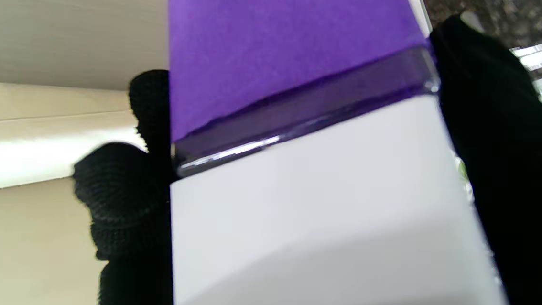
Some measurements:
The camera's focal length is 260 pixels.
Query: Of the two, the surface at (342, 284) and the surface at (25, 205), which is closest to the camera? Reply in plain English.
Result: Checking the surface at (342, 284) against the surface at (25, 205), the one with less depth is the surface at (342, 284).
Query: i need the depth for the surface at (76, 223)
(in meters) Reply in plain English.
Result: Relative to the camera, the surface at (76, 223) sits at a depth of 0.291 m.
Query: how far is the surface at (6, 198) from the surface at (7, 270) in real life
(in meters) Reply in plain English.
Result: The distance of the surface at (7, 270) from the surface at (6, 198) is about 0.078 m.
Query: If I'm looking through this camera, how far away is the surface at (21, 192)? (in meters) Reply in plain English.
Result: The distance between the camera and the surface at (21, 192) comes out to 0.289 m.
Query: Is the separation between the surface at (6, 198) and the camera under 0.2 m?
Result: No.
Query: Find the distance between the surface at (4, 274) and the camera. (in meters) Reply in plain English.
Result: From the viewpoint of this photo, the surface at (4, 274) is 0.252 m away.
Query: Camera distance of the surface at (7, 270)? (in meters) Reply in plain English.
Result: In this image, the depth of the surface at (7, 270) is roughly 0.254 m.
